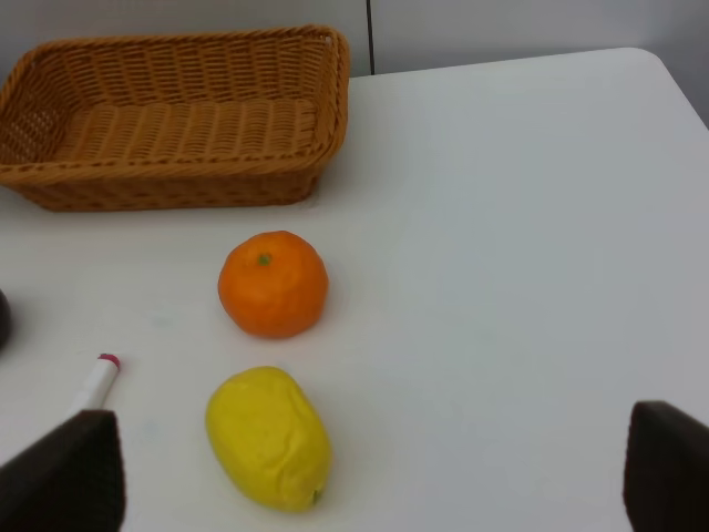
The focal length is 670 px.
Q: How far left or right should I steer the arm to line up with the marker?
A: That's 167 millimetres to the left.
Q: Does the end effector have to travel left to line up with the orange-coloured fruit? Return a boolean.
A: True
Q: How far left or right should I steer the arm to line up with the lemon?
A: 46 millimetres to the left, roughly.
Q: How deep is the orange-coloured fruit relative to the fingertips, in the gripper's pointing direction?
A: About 286 millimetres.
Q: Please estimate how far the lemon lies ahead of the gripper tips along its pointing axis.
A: 187 millimetres along the approach axis.
